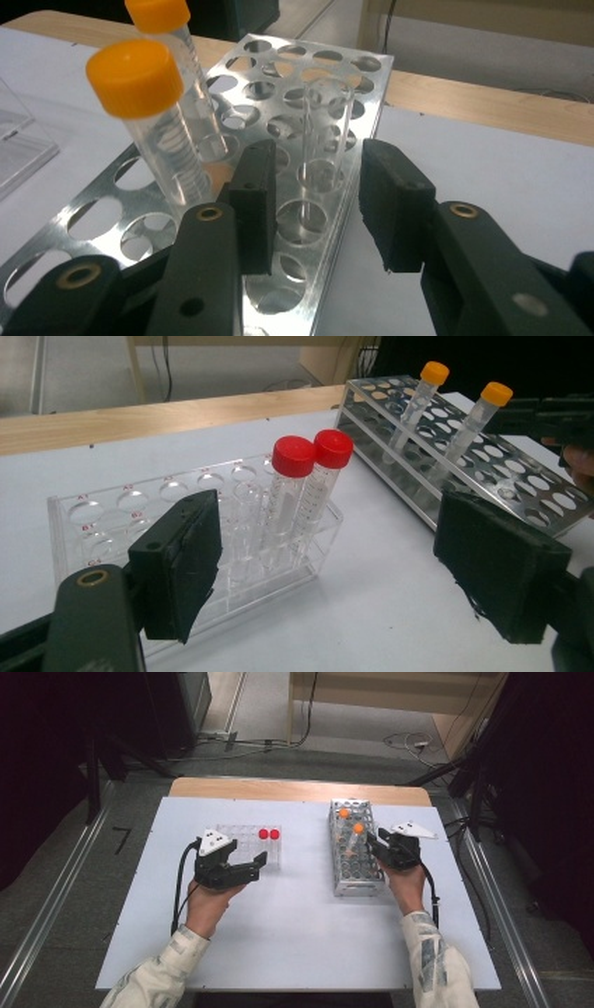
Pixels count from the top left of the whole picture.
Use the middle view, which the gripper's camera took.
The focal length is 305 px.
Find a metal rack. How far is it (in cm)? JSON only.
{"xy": [491, 462], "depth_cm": 27.1}
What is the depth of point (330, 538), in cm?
27.6
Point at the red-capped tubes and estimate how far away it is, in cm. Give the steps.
Location: (294, 462)
Opposite edges: (272, 456), (314, 456)
Span in the image = 314 − 272 = 42 px
Physical span ≈ 2.0 cm
Distance = focal length × physical span ÷ span in the image = 305 × 2.0 ÷ 42 = 14.5 cm
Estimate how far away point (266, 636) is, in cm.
20.8
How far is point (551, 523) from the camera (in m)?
0.228
